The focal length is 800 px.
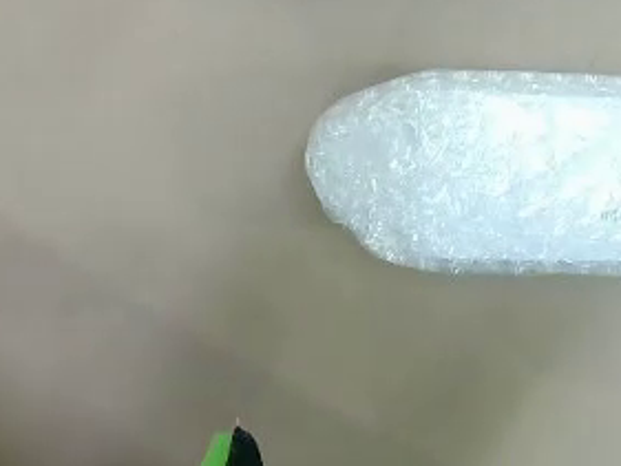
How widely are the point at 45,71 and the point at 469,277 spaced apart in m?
0.18

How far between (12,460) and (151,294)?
109 millimetres

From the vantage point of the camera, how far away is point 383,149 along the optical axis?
0.690 feet

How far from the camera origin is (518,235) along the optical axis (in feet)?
0.69

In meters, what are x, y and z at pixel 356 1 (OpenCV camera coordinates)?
(0.015, -0.083, 0.278)

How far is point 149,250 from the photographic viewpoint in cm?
30.6

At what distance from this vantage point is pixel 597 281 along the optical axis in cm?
28.7

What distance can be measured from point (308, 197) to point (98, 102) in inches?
3.49

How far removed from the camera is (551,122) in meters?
0.20

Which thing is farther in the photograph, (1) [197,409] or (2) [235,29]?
(1) [197,409]

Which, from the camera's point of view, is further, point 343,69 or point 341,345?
point 341,345

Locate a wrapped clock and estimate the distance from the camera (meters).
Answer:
(600,175), 0.203 meters

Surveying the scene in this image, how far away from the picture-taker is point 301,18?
0.28m

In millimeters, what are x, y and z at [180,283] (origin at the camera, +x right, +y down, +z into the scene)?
(-51, 20, 307)

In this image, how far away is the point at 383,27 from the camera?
27.8 centimetres

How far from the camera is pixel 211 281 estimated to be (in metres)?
0.30

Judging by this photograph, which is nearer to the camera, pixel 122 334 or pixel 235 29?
pixel 235 29

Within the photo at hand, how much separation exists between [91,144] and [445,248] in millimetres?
154
